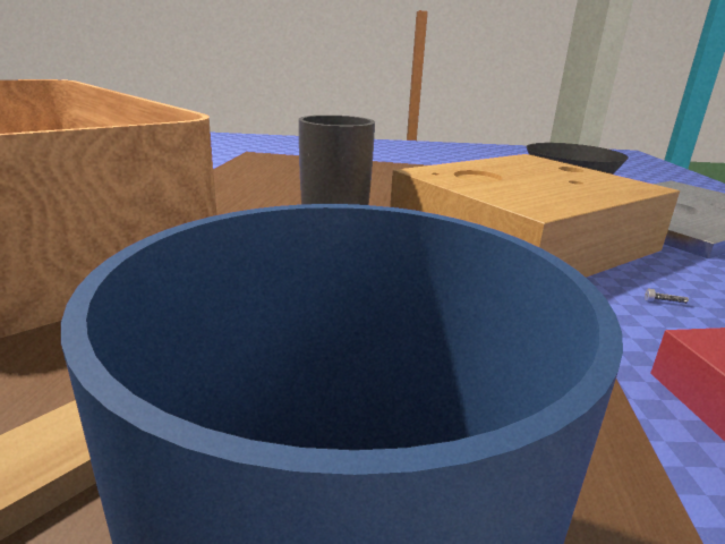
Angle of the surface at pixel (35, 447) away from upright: 90°
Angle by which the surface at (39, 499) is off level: 90°
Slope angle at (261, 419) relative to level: 89°
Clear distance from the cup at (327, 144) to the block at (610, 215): 0.7 inches
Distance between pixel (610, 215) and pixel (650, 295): 2.1 inches
